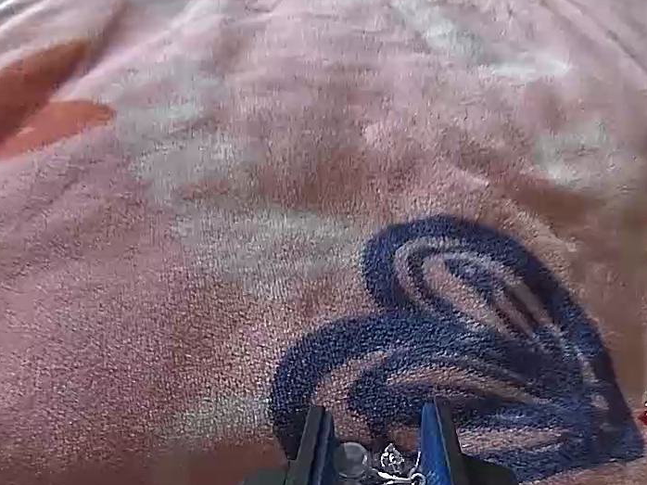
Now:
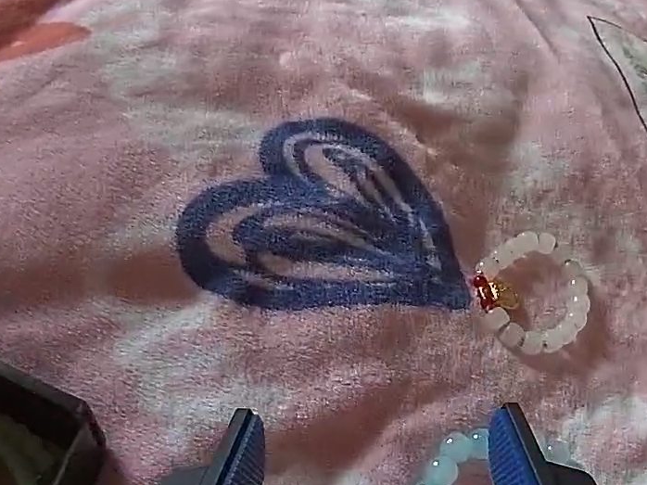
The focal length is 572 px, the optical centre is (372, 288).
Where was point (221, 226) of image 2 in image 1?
[330, 392]
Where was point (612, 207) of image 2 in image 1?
out of view
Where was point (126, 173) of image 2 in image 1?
[188, 320]
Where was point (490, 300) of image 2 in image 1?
out of view
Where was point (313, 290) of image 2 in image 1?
hidden
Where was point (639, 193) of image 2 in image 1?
out of view
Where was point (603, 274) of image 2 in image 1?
out of view
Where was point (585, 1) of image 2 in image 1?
out of view
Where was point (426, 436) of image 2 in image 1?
out of view
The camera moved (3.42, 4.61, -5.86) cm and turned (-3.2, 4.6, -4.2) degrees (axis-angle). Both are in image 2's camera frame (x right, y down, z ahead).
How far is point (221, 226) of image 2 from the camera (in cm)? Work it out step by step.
In image 1: (330, 392)
Lens distortion: small
Without the rotation = (330, 392) rotated by (3.2, -4.6, 4.2) degrees = (278, 355)
Disparity in y = 355 - 226 = 129 px
Pixels from centre = 355 - 288 = 67 px
Depth = (focal length * move down - pixels from centre * move ahead) / disparity = (572 * 4.61 - 67 * (-5.86)) / 129 = (2636.92 - (-392.62)) / 129 = 3029.54 / 129 = 23.5 cm
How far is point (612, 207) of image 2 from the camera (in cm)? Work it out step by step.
In image 1: out of view, so can't triangulate
Estimated depth ≈ 29.2 cm
